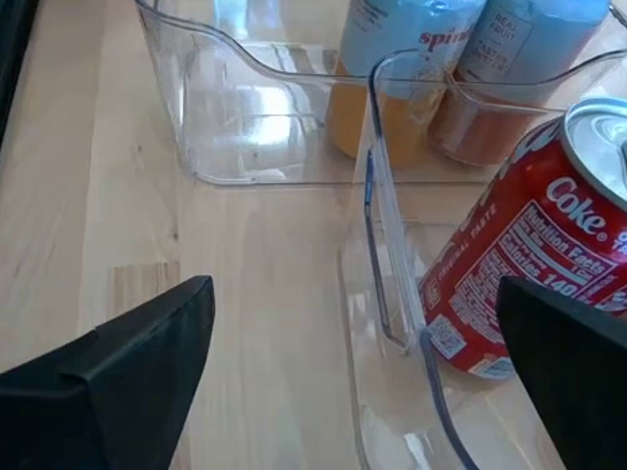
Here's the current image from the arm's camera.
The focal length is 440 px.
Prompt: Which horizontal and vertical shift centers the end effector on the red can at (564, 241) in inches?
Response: 2.7 inches right and 0.1 inches up.

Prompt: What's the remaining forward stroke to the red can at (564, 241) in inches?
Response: Around 1.4 inches.

